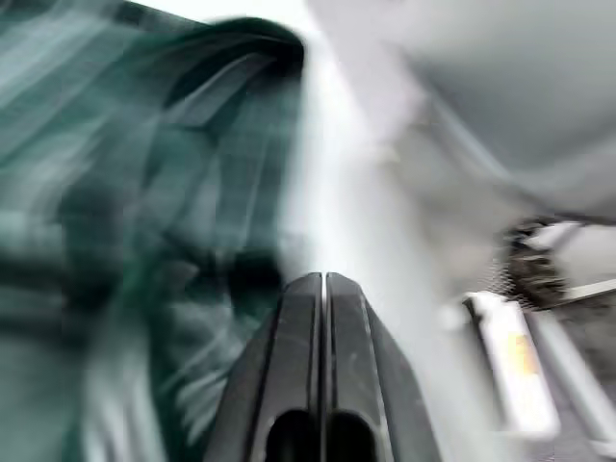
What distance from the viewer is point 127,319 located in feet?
0.279

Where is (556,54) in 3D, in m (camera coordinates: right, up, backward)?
(0.086, 0.071, -0.102)

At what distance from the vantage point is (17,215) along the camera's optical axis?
0.099m

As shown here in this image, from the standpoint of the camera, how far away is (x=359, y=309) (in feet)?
0.220

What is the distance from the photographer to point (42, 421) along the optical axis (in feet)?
0.298

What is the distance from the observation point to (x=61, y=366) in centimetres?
7.7

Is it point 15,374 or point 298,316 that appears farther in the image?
point 15,374

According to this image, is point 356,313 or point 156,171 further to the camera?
point 156,171

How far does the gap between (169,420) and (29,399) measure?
61 mm

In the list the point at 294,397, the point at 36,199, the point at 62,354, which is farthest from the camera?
the point at 36,199

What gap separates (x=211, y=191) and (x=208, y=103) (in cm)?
5.8

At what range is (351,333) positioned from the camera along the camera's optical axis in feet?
0.200

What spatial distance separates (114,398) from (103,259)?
7.1cm

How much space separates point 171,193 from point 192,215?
0.051 feet

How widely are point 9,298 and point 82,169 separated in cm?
9.1

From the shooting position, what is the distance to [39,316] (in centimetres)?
8.0

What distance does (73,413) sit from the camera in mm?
71

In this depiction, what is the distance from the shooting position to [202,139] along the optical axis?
0.126 meters

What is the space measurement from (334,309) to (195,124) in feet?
0.371

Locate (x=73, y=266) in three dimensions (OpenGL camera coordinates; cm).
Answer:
(-8.6, -0.5, -10.4)

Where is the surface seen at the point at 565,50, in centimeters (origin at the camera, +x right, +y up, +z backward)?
(8.8, 7.1, -10.0)

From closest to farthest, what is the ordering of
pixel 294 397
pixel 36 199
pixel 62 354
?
pixel 294 397 < pixel 62 354 < pixel 36 199

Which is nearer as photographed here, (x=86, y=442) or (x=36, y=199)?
(x=86, y=442)
